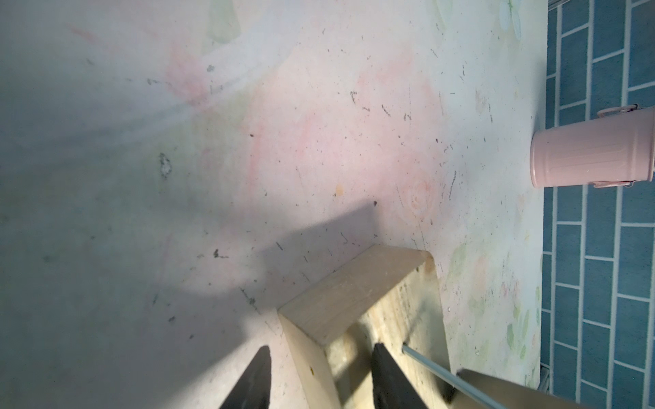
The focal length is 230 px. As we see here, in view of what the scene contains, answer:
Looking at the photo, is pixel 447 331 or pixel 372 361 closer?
pixel 372 361

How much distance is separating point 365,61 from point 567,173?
413 millimetres

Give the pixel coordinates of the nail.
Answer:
(436,368)

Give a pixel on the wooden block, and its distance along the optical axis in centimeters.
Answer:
(354, 294), 10.5 centimeters

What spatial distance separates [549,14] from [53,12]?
742 millimetres

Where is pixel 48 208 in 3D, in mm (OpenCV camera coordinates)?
(-80, -3, 67)

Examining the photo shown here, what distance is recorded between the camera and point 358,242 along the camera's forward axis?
143 millimetres

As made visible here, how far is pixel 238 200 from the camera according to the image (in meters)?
0.099

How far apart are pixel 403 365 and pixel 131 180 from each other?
12.9 centimetres

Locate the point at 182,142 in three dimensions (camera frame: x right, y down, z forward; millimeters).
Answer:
(-52, -27, 86)

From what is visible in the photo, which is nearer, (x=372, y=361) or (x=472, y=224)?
(x=372, y=361)

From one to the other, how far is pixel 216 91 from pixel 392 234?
13.1 cm

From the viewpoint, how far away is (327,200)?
5.00 inches

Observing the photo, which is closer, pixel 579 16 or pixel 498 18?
pixel 498 18

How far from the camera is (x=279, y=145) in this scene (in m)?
0.109

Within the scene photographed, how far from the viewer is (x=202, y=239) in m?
0.091

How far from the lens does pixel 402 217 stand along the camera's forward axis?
170 millimetres

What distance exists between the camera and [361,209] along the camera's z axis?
0.144m

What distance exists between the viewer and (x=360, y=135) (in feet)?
0.462
